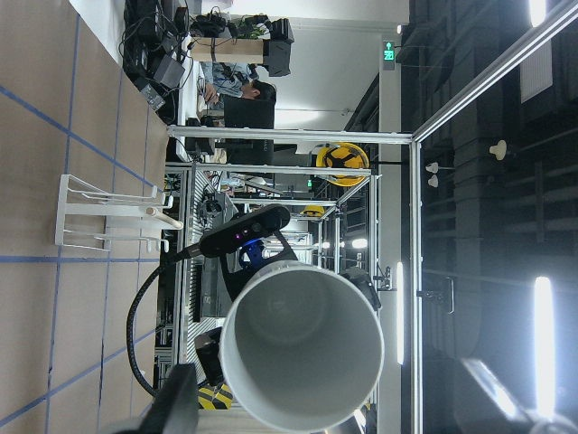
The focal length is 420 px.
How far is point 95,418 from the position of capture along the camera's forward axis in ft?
3.141

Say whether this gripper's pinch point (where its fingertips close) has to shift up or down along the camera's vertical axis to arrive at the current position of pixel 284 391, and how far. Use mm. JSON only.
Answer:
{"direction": "down", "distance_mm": 45}

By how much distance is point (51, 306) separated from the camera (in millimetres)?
749

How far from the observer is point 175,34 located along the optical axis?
4.466 feet

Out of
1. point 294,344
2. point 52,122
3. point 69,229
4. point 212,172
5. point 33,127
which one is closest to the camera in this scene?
point 294,344

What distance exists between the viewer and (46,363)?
2.423 feet

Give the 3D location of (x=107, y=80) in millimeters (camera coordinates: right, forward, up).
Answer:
(-429, 967, 316)

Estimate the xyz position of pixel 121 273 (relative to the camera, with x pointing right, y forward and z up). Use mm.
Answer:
(-450, 1098, -150)

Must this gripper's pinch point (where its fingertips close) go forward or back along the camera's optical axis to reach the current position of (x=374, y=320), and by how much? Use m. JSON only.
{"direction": "forward", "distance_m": 0.061}

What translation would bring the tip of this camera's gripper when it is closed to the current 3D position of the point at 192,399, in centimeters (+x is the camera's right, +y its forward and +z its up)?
(-4.5, -2.2, -0.2)

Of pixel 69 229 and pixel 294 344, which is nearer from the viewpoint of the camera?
pixel 294 344

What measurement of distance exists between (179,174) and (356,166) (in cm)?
92.5

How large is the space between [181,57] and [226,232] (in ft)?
4.283

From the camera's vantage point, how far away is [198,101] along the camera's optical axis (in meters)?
2.518

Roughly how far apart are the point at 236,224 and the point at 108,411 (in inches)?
36.66

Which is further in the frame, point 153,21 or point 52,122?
point 153,21

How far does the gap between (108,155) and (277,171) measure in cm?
128.1

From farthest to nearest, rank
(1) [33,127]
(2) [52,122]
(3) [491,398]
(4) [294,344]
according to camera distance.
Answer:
1. (2) [52,122]
2. (1) [33,127]
3. (4) [294,344]
4. (3) [491,398]

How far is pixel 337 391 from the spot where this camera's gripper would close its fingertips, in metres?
0.088

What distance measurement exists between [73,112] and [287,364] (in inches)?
29.26

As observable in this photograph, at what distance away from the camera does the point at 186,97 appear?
219.6cm

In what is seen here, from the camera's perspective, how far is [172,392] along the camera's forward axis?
123mm

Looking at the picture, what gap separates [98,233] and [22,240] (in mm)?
294

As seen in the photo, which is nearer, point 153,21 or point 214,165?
point 153,21

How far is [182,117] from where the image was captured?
2.136m

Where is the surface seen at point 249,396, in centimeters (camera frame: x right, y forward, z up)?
(-2.3, 22.5, -9.7)

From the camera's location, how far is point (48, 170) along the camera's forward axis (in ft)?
2.371
